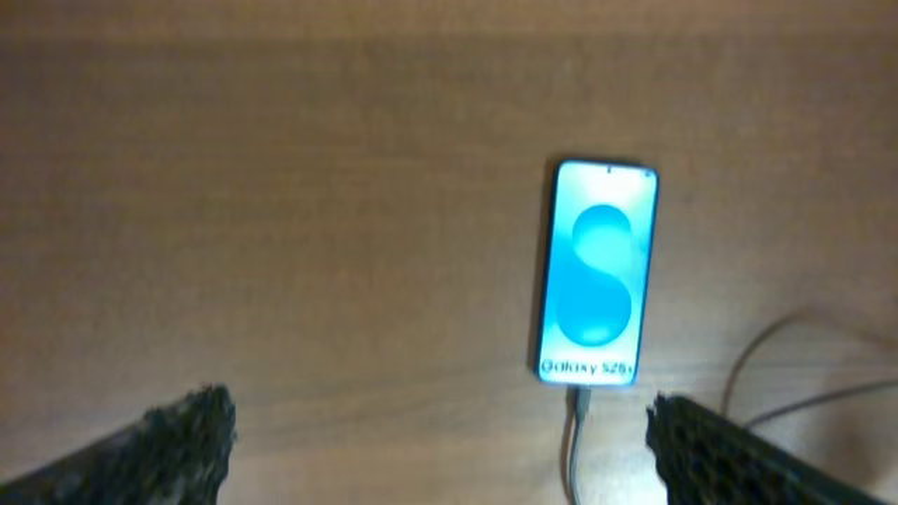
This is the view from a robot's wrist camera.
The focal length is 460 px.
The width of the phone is 7.7 cm.
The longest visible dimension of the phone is 16.0 cm.
